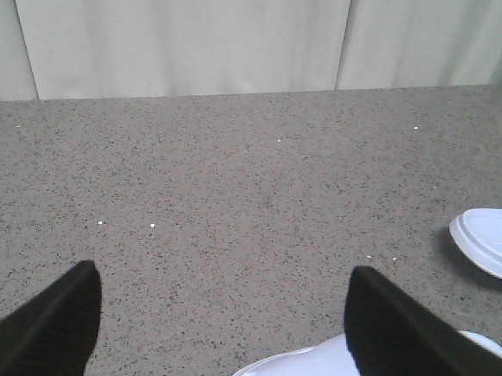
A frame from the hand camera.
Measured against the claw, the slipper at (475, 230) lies right.
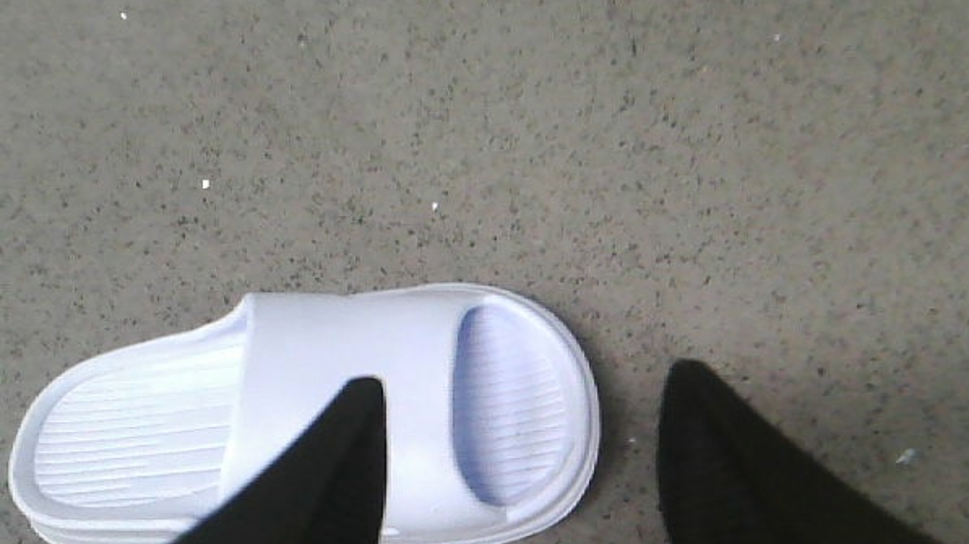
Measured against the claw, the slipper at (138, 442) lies left.
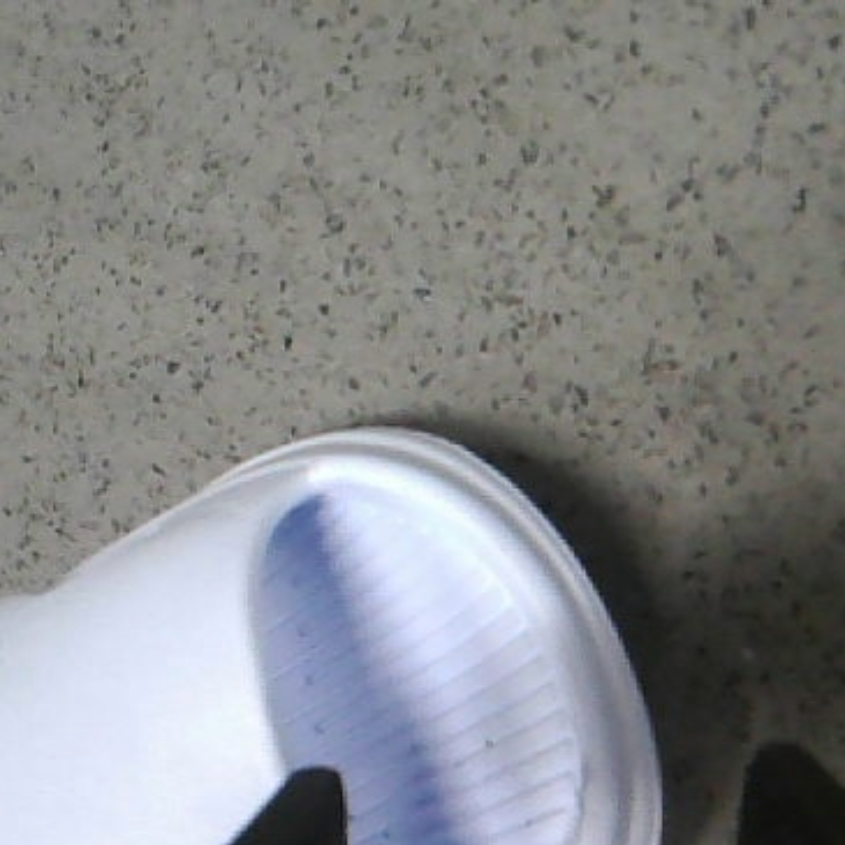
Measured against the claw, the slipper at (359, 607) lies left.
